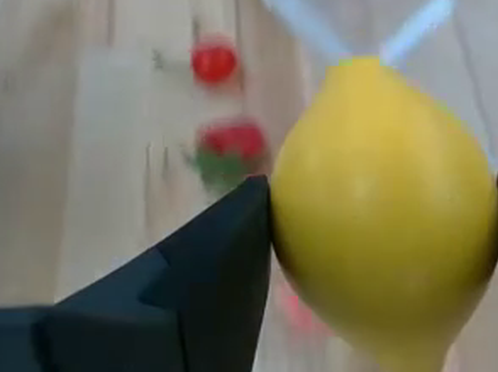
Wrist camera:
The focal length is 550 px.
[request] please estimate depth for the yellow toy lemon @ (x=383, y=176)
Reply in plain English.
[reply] Relative to the camera, the yellow toy lemon @ (x=383, y=176) sits at a depth of 9.0 cm.
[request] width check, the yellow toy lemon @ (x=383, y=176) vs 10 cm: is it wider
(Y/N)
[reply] N.
